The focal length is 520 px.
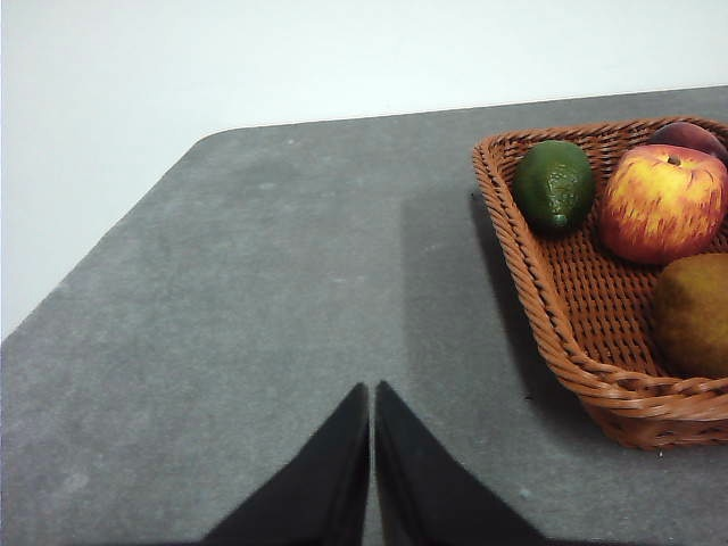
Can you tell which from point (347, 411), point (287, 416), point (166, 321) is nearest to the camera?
point (347, 411)

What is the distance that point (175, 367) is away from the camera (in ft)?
1.020

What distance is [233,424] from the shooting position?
0.271m

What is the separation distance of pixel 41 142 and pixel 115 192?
0.375ft

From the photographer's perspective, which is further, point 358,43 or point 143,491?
point 358,43

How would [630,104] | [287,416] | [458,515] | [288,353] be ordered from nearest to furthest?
[458,515] → [287,416] → [288,353] → [630,104]

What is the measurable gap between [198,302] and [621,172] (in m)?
0.291

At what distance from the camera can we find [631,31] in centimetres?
64.3

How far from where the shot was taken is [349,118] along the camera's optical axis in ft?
2.334

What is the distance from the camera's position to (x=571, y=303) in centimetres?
31.1

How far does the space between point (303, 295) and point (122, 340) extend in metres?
0.120

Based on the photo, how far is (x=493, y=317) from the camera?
0.323 meters

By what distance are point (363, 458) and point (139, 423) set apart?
216 mm

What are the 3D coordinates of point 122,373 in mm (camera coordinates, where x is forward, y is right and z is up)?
(311, -150, -60)

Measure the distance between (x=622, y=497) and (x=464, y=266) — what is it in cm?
18.9

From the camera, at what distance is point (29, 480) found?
0.252 metres

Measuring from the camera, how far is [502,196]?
329mm

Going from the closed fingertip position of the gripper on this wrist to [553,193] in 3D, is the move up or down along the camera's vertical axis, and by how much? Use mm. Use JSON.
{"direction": "up", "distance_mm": 83}

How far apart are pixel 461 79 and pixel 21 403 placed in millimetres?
593

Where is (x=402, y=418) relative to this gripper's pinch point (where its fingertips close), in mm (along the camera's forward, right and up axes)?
(-22, 5, 1)

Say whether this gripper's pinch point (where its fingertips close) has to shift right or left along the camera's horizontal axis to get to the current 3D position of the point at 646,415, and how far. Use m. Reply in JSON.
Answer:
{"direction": "right", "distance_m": 0.098}

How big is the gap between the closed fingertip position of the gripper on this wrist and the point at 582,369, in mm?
114

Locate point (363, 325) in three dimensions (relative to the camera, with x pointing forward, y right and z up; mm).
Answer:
(329, -6, -33)

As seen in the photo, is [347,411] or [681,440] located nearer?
[347,411]

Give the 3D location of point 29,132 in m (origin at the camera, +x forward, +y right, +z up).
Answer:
(0.726, -0.481, 0.198)

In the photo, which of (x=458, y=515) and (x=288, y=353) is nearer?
(x=458, y=515)

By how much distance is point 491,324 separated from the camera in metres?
0.317
